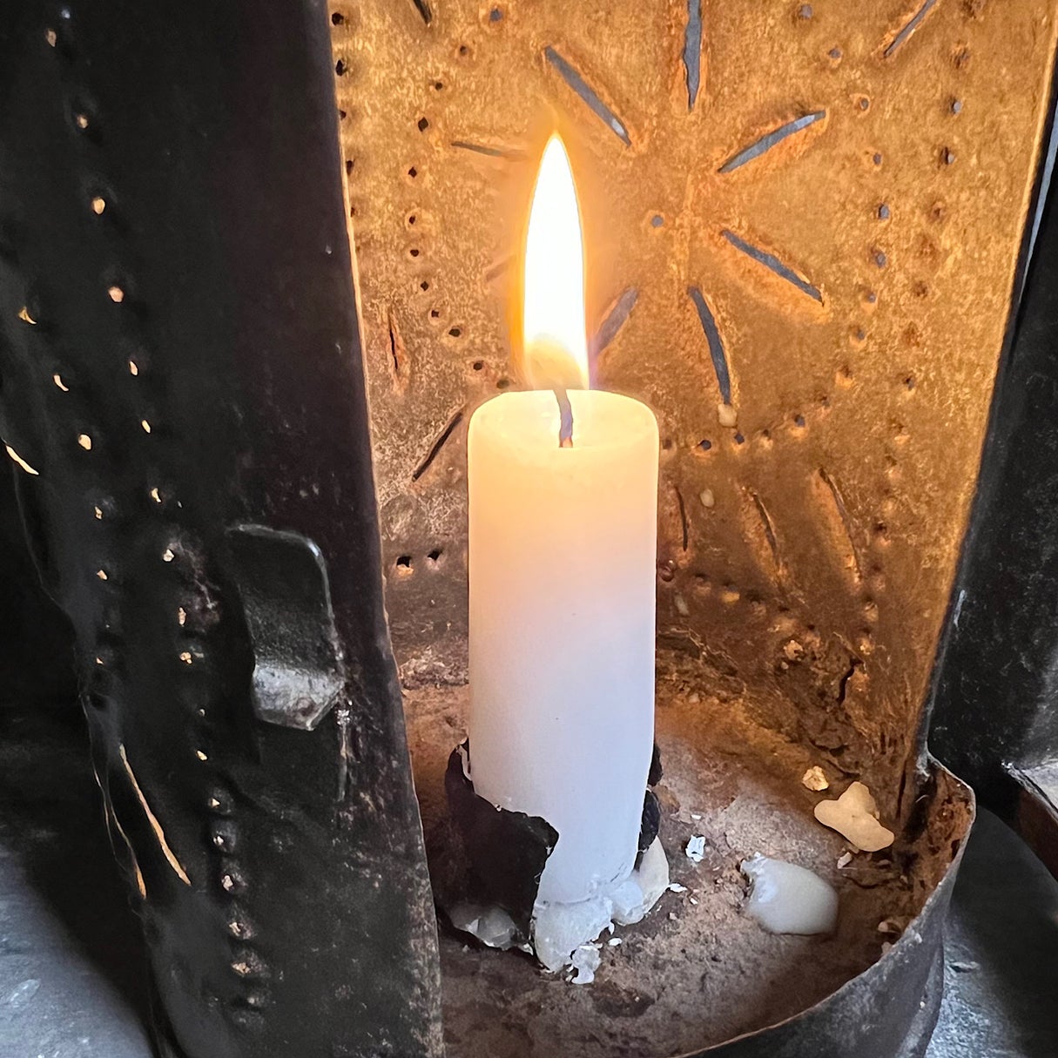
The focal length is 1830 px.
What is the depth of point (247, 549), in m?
0.179
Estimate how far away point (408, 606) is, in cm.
28.4
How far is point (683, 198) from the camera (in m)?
0.258
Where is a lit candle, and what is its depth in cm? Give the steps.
Pixel: (562, 577)
Endpoints: (550, 144), (562, 949)
Apparent span = √((562 − 550)² + (949 − 144)²) = 805 px
True span ≈ 9.3 cm
Distance from the camera = focal length × true span ÷ apparent span = 1830 × 9.3 ÷ 805 = 21.1 cm
